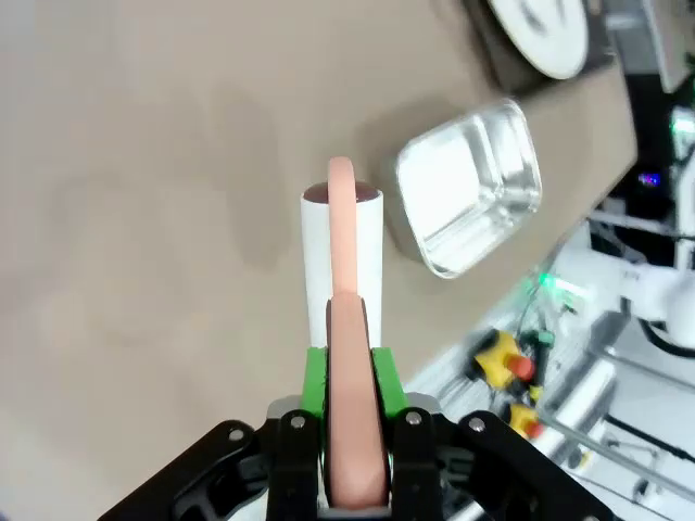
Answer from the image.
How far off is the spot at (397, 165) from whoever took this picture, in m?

About 0.312m.

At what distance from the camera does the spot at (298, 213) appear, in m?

It's roughly 0.334m from the lens.

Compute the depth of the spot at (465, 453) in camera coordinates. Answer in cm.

I'd estimate 9.7cm.

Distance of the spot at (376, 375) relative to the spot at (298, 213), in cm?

Close to 22.7cm.

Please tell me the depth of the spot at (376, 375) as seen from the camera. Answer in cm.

12.8cm or so.

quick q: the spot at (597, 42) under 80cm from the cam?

yes

